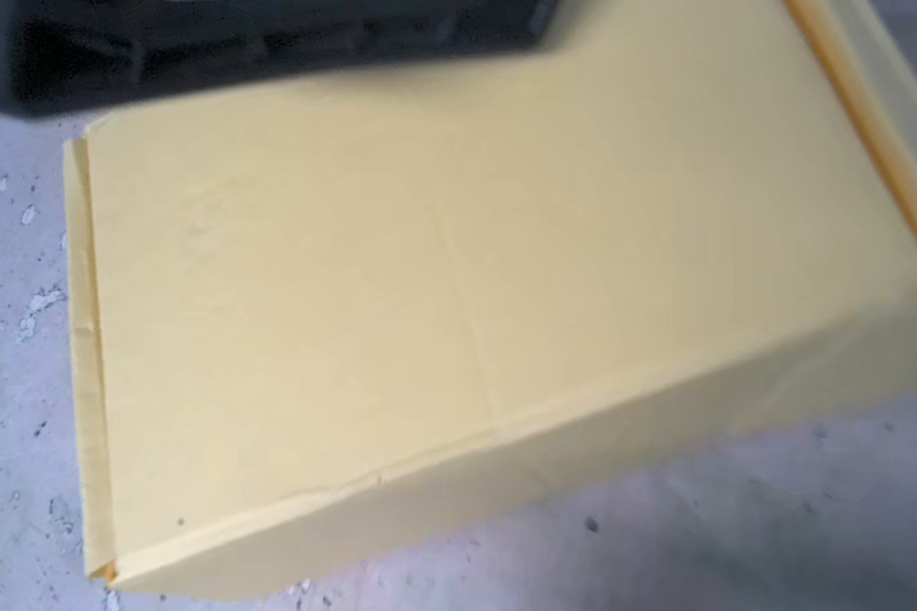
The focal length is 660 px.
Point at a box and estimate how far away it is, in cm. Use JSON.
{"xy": [434, 288], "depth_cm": 11.0}
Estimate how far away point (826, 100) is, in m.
0.09
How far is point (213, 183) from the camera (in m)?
0.13
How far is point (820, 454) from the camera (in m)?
0.12
